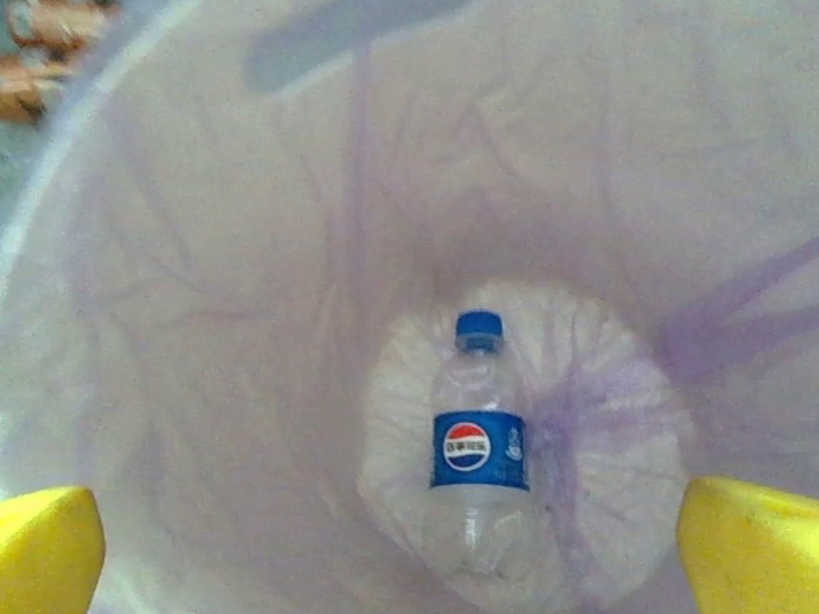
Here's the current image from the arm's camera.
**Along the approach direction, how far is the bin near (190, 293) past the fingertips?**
14 centimeters

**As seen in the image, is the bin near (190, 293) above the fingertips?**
yes

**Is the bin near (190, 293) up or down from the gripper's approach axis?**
down

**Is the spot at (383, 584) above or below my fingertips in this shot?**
below

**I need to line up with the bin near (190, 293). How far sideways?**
left 7 centimeters

